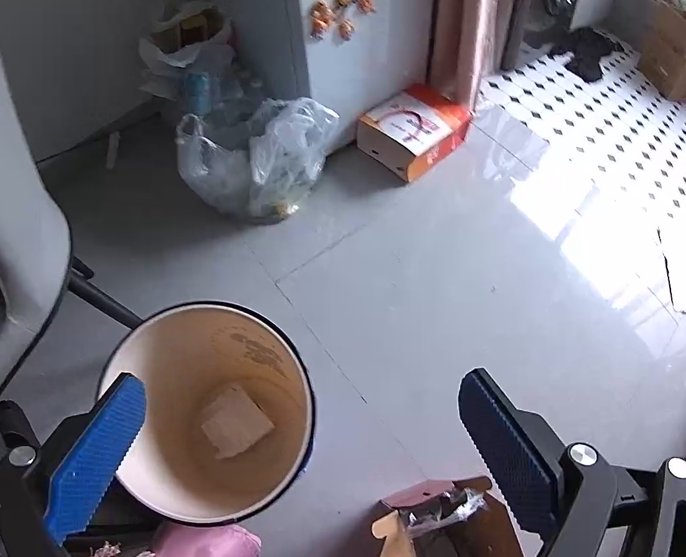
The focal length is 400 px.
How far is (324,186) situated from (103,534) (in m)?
0.948

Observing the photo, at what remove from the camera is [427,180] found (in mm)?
1029

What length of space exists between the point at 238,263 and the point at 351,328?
305 millimetres

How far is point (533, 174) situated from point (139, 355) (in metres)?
1.091

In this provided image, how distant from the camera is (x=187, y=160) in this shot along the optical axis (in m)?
0.831

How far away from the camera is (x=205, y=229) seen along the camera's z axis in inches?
37.50

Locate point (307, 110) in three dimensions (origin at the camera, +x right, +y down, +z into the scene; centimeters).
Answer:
(-6.8, -34.5, 76.6)

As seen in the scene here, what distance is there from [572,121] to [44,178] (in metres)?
1.853

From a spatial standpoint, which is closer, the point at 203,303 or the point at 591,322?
the point at 203,303

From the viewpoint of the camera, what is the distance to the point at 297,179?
2.891 feet

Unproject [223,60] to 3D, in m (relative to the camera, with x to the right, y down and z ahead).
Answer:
(-0.282, -0.533, 0.836)

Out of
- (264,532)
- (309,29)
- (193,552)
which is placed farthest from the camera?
(309,29)

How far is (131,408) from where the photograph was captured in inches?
3.79

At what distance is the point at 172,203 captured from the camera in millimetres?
990

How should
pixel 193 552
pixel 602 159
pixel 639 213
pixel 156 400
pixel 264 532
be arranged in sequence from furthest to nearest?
pixel 602 159 > pixel 639 213 > pixel 264 532 > pixel 156 400 > pixel 193 552

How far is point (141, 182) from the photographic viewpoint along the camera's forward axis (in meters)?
1.027

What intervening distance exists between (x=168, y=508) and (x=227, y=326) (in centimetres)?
22.4

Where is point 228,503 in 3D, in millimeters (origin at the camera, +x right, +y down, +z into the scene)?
(-131, 276, 413)

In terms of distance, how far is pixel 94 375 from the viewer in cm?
75.8

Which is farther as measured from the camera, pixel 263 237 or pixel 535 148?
pixel 535 148

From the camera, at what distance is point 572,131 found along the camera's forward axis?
1.152 metres

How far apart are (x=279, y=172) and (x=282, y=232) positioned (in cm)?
16.7
